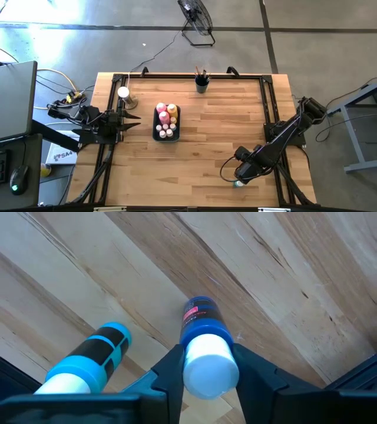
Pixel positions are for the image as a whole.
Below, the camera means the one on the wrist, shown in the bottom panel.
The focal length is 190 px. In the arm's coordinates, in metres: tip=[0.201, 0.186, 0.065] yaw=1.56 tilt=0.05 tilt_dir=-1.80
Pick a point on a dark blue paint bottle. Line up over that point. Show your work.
Dark blue paint bottle: pixel (200, 321)
Spot straight below the gripper: (210, 350)
Offset right in the picture ≈ -0.006 m
Offset up in the picture ≈ 0.015 m
Picture right, in the arm's axes = (cos(yaw), sin(yaw)) = (cos(1.56), sin(1.56)) = (0.011, 1.000)
Picture up, in the arm's axes = (-sin(yaw), cos(yaw)) = (-1.000, 0.011)
Move = offset right · picture right + offset up · picture up = -0.006 · (0.011, 1.000) + 0.015 · (-1.000, 0.011) = (-0.015, -0.006) m
Target = tip + move = (0.201, 0.186) + (-0.015, -0.006) = (0.186, 0.180) m
Length of the move = √((-0.015)² + (-0.006)²) = 0.016 m
Lined up already (within 0.02 m)? 0.016 < 0.02, so yes
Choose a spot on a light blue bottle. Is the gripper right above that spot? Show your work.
Light blue bottle: pixel (96, 356)
Spot straight below the gripper: (210, 350)
Offset right in the picture ≈ -0.077 m
Offset up in the picture ≈ -0.015 m
Picture right, in the arm's axes = (cos(yaw), sin(yaw)) = (cos(1.56), sin(1.56)) = (0.011, 1.000)
Picture up, in the arm's axes = (-sin(yaw), cos(yaw)) = (-1.000, 0.011)
Move = offset right · picture right + offset up · picture up = -0.077 · (0.011, 1.000) + (-0.015) · (-1.000, 0.011) = (0.014, -0.077) m
Target = tip + move = (0.201, 0.186) + (0.014, -0.077) = (0.215, 0.109) m
Length of the move = √(0.014² + (-0.077)²) = 0.078 m
Lined up (within 0.02 m)? 0.078 ≥ 0.02, so no
